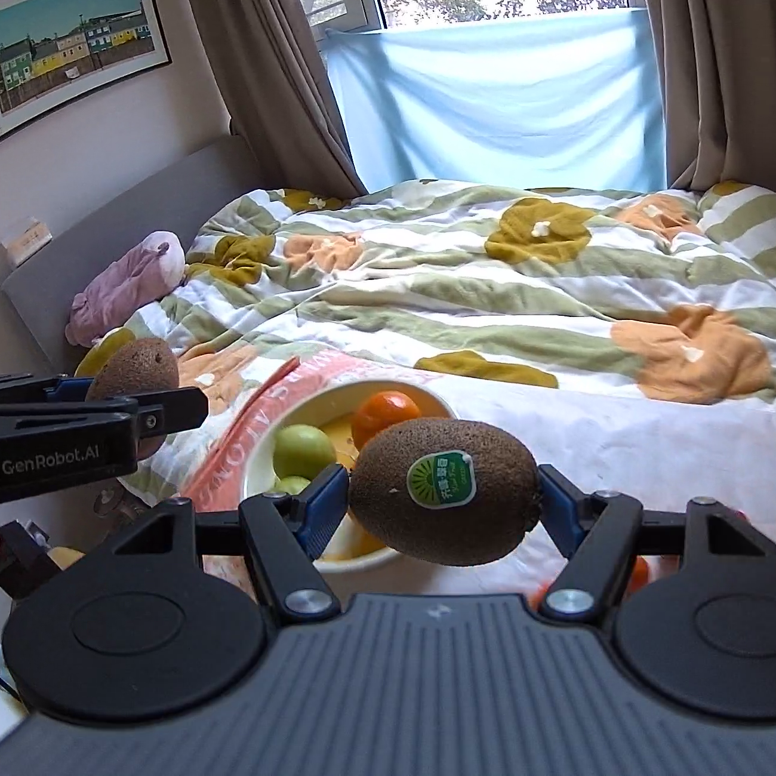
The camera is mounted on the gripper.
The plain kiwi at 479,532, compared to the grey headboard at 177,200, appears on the right side in the image.
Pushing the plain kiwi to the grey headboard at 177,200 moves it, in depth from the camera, farther
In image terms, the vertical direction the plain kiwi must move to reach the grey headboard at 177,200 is up.
